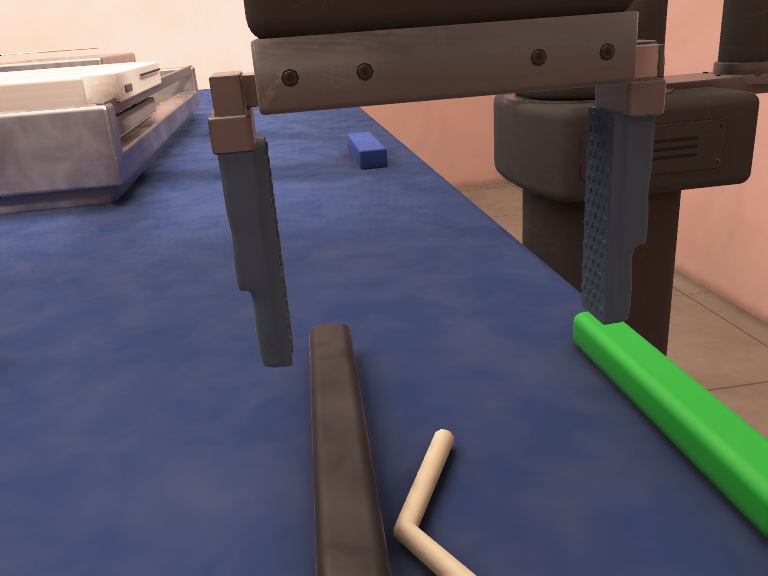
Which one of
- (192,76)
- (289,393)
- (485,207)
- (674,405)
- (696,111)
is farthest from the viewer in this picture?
(485,207)

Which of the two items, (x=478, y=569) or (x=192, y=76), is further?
(x=192, y=76)

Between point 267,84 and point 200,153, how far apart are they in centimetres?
110.0

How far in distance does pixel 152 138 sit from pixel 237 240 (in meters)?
0.965

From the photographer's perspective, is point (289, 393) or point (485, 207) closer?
point (289, 393)

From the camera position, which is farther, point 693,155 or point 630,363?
point 693,155

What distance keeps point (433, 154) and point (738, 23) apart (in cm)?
331.0

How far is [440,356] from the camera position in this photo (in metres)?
0.425

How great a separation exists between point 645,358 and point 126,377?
0.305 meters

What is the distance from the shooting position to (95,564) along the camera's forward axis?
0.904 feet

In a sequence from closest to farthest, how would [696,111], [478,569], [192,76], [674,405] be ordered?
[478,569] < [674,405] < [696,111] < [192,76]

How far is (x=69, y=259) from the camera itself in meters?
0.673

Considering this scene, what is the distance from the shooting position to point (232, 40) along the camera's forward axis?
11.863ft

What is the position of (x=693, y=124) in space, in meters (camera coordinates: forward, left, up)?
(0.647, -0.291, 0.154)

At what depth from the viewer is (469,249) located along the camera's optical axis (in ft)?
2.026

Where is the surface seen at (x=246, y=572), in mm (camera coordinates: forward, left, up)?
(266, 53, -110)

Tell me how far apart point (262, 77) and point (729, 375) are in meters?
1.920

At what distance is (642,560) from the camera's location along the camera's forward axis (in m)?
0.258

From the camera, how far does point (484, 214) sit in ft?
2.394

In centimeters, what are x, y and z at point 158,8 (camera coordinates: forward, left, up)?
(351.1, 115.1, 142.6)

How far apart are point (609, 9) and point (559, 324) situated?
285 millimetres

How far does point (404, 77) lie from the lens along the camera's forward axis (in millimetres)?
194

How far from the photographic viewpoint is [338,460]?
0.961ft
